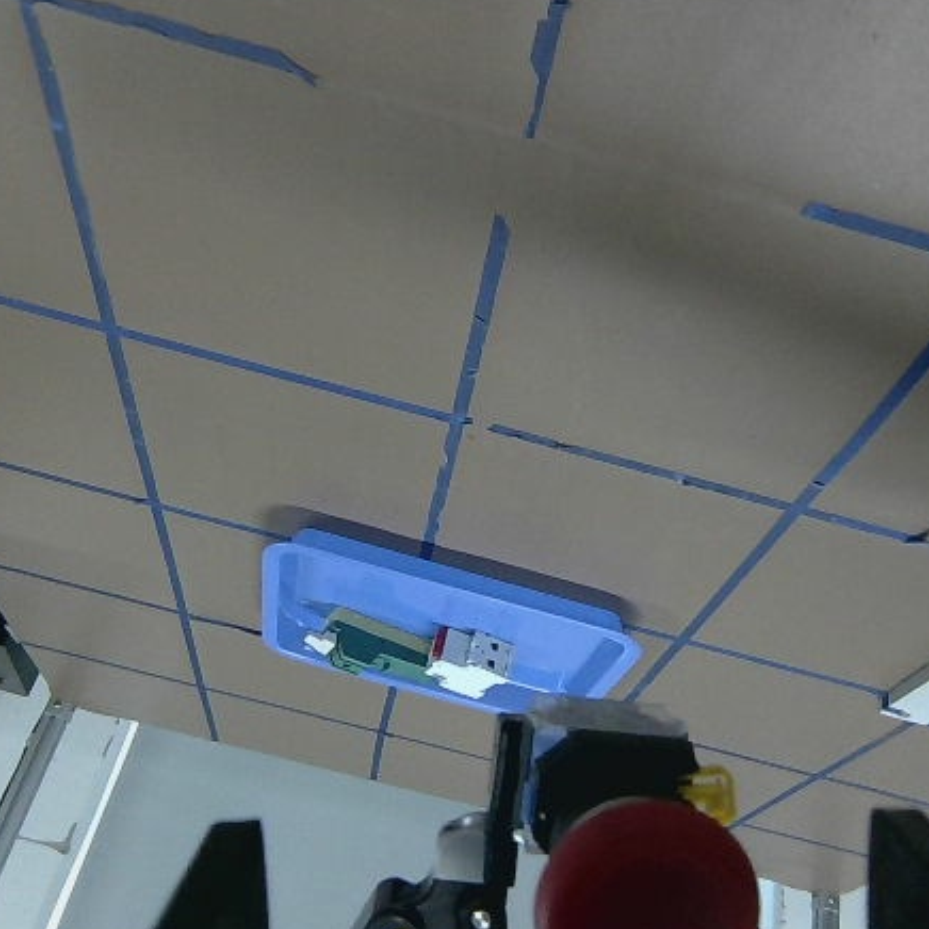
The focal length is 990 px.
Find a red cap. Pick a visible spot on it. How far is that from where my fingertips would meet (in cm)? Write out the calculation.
Where the fingertips would meet: pixel (560, 836), depth ≈ 16.0 cm
Red cap: pixel (646, 895), depth ≈ 18.5 cm
Forward = object depth − fingertip depth = 18.5 − 16.0 = 2.5 cm
Right of the fingertips ≈ 1.8 cm
Down from the fingertips ≈ 2.0 cm
Total distance = √(forward² + right² + down²) = √(2.5² + 1.8² + 2.0²) = 3.7 cm
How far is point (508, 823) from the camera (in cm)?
24.6
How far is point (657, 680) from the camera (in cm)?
95.3
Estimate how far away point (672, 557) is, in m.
0.757
